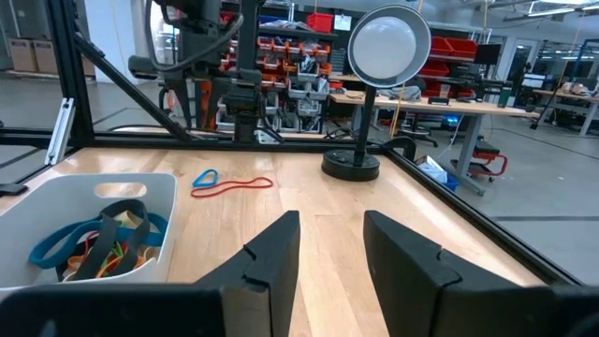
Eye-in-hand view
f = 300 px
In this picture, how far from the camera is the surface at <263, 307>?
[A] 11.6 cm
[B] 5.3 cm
B
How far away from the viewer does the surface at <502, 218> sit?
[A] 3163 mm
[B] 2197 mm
B
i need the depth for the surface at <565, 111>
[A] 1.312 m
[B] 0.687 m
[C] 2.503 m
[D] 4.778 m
D
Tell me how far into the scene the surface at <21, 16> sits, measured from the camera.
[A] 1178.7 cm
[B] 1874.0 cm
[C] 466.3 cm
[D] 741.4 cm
C
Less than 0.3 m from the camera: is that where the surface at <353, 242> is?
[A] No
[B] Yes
A
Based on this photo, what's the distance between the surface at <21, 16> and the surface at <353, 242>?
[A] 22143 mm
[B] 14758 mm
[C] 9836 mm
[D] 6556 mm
D
